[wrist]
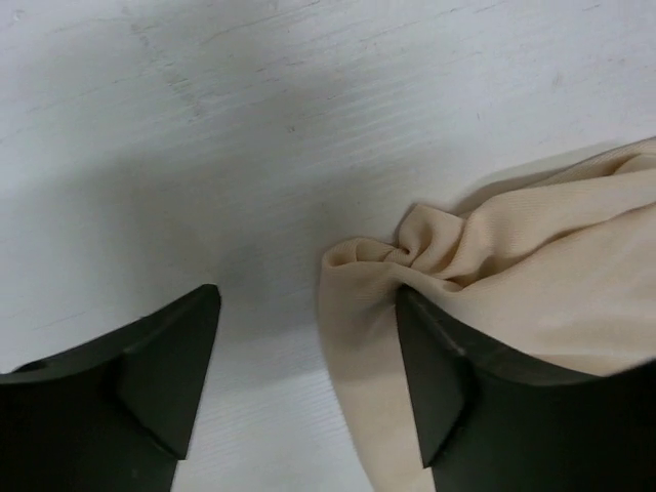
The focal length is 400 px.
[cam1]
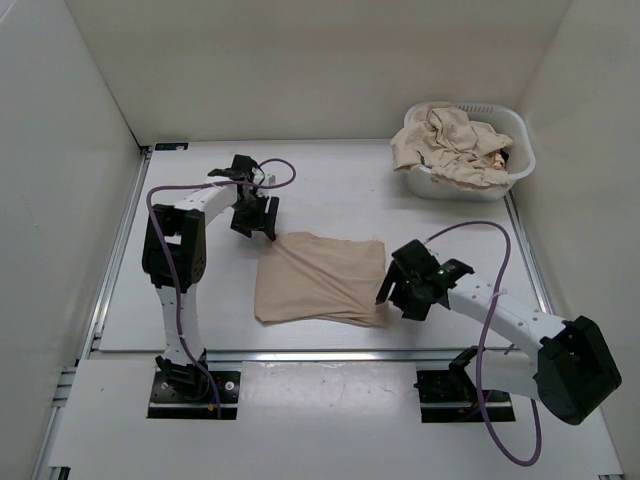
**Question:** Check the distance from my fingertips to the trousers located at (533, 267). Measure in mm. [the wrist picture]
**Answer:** 84mm

